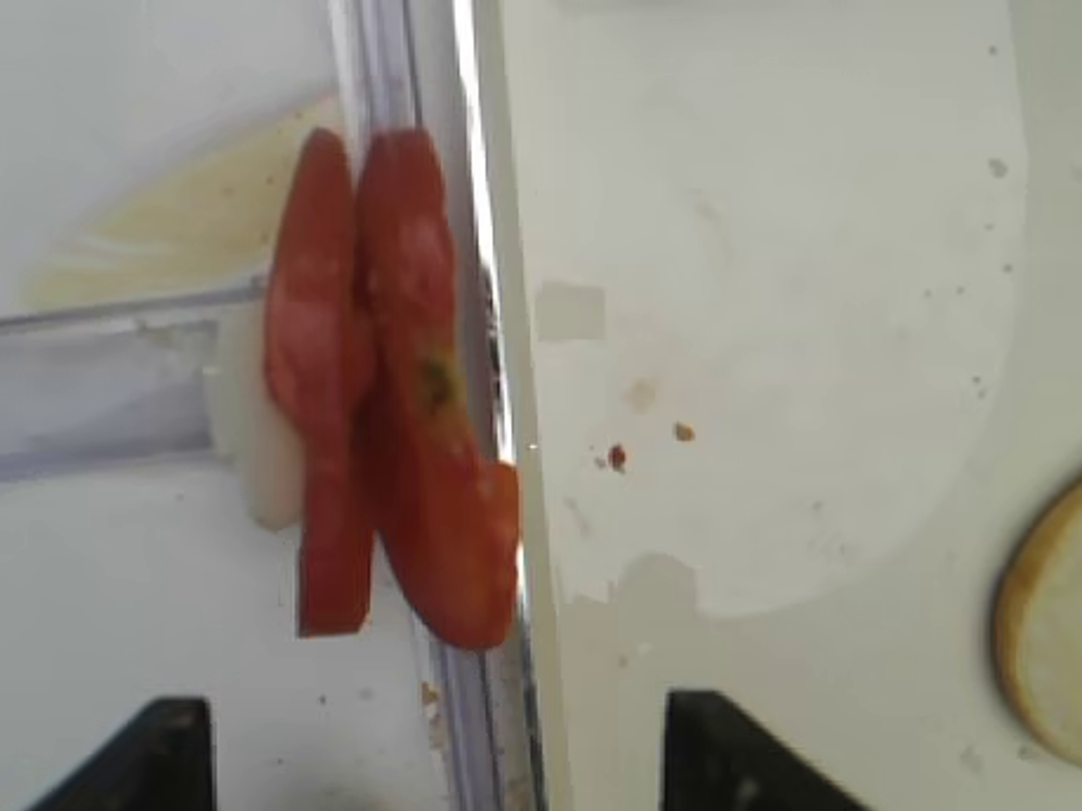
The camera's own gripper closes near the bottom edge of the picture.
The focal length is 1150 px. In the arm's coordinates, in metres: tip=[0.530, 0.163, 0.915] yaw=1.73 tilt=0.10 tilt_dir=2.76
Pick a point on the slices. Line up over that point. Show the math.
Slices: at (385, 390)
Spot straight below the gripper: (408, 534)
Gap right in the image ≈ -0.004 m
Gap up in the image ≈ 0.025 m
Image right, in the arm's axes = (cos(yaw), sin(yaw)) = (cos(1.73), sin(1.73)) = (-0.159, 0.987)
Image up, in the arm's axes = (-sin(yaw), cos(yaw)) = (-0.987, -0.159)
Move = gap right × image right + gap up × image up = -0.004 × (-0.159, 0.987) + 0.025 × (-0.987, -0.159) = (-0.024, -0.008) m
Target = tip + move = (0.530, 0.163) + (-0.024, -0.008) = (0.506, 0.155) m
Length of the move = √((-0.024)² + (-0.008)²) = 0.025 m
Already lined up (within 0.02 m)? 0.025 ≥ 0.02, so no
